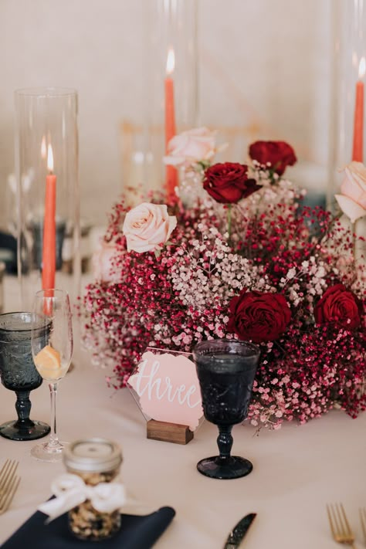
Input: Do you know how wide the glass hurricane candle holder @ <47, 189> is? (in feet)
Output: 0.3 feet
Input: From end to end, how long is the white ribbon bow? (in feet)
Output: 0.3 feet
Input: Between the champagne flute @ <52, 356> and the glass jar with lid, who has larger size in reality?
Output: The champagne flute
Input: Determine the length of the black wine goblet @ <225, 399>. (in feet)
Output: 0.5 feet
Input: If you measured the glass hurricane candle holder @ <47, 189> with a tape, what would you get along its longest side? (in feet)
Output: 1.1 feet
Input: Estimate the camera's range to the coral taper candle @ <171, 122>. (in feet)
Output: 6.2 feet
